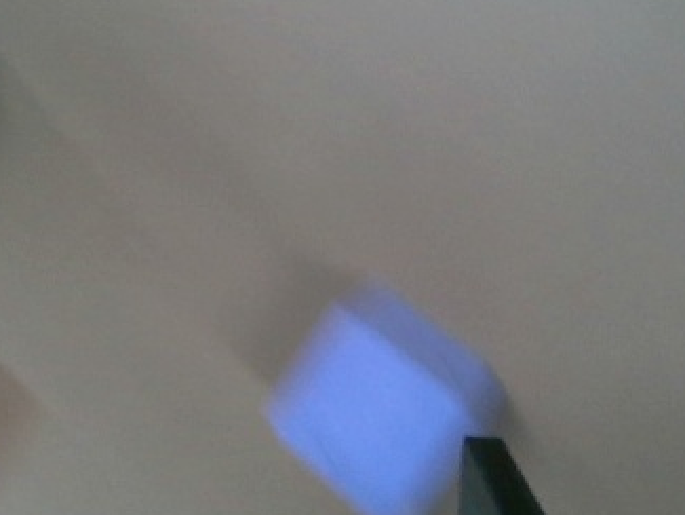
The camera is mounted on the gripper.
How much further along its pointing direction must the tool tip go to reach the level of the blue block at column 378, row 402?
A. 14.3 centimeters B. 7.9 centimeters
A. 14.3 centimeters
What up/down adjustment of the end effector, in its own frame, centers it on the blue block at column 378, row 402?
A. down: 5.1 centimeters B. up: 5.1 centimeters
A. down: 5.1 centimeters
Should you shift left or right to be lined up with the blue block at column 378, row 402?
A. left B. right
B. right
